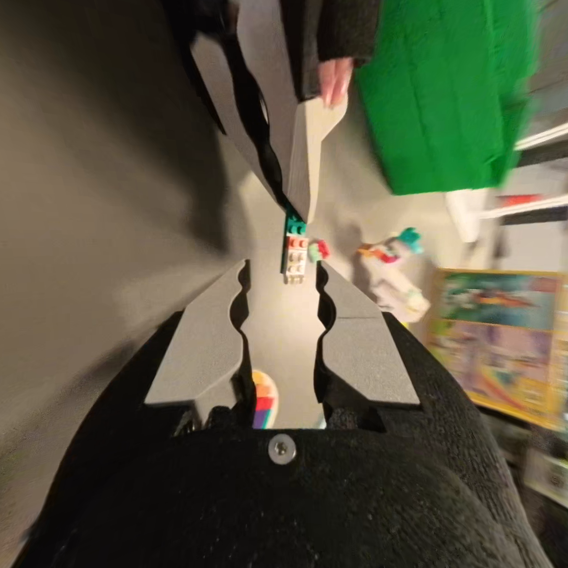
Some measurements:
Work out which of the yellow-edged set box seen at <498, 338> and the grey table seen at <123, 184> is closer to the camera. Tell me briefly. The grey table is in front.
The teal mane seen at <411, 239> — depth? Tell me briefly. Close to 21.6 cm.
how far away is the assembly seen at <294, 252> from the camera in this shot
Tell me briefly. It's 14.8 cm away.
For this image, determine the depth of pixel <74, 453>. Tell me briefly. Approximately 5.3 cm.
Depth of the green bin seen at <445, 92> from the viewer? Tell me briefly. 19.5 cm.
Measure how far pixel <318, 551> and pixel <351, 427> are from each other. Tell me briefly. Just about 2.4 cm.
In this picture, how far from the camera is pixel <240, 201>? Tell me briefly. The camera is 16.4 cm from pixel <240, 201>.
